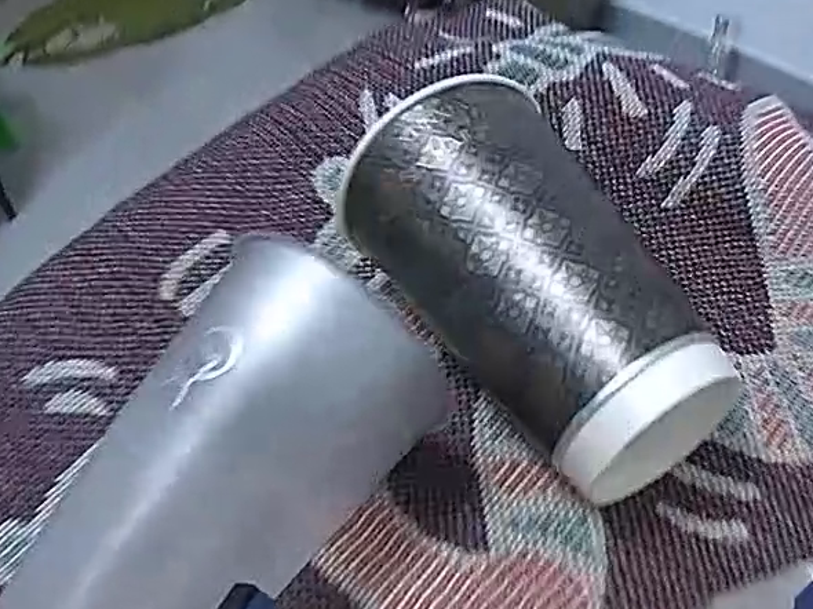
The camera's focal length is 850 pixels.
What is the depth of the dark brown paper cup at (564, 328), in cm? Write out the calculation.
Actual span ≈ 14.8 cm
Edge pixels: (394, 106), (672, 468)
Apparent span = √((672 - 394)² + (468 - 106)²) = 456 px
Depth = focal length · actual span / apparent span = 850 · 14.8 / 456 = 27.6 cm
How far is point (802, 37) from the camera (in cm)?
156.9
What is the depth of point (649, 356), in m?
0.237
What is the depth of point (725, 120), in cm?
35.4
